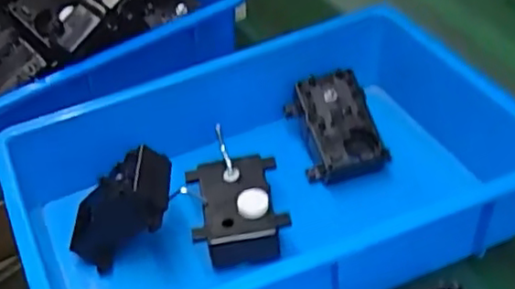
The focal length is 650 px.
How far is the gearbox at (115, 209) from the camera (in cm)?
56.9
